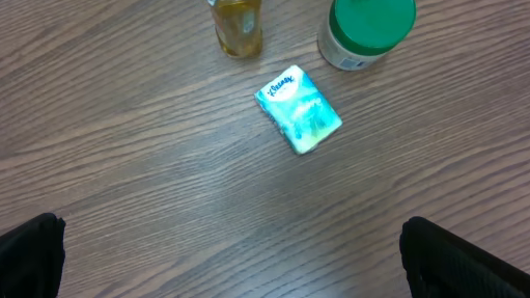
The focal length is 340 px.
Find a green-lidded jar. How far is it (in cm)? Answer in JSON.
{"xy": [369, 22], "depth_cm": 26.9}
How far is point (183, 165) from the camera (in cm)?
34.8
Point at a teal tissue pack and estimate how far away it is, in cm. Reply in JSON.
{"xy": [293, 102], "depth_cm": 32.1}
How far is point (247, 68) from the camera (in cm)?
35.6
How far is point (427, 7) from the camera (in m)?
0.353
